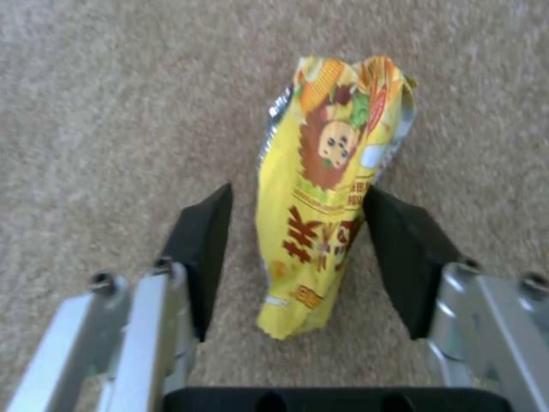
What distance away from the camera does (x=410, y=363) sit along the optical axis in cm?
11.9

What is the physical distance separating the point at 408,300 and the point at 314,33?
12.4 cm

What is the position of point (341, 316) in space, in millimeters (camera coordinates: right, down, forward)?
(31, 39, 128)

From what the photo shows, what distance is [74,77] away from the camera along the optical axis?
0.186 meters

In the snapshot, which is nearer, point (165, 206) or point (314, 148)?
point (314, 148)

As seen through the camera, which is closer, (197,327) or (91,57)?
(197,327)

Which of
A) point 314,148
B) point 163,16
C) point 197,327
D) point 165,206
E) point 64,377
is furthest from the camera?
point 163,16

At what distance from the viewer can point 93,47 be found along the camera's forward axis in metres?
0.189

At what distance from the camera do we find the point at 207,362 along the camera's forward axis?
0.134 metres

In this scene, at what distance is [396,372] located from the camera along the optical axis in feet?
0.390

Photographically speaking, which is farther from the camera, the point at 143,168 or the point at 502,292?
the point at 143,168

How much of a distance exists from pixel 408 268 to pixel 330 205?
0.034 m

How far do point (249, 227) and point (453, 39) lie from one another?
131 millimetres

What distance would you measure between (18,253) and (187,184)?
4.40 inches

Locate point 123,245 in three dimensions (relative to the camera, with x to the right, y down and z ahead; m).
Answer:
(-0.085, 0.017, 0.154)

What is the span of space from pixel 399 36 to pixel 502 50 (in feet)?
0.162

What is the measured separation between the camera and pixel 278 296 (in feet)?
0.382

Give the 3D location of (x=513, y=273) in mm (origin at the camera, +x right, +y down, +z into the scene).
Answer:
(103, 22, 117)

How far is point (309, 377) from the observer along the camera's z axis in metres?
0.125

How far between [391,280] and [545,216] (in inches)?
3.25

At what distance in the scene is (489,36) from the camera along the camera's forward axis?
0.140 meters

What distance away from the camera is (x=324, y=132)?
0.110 m

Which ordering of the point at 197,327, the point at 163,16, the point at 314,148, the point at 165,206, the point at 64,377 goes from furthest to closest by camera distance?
the point at 163,16 → the point at 165,206 → the point at 314,148 → the point at 197,327 → the point at 64,377
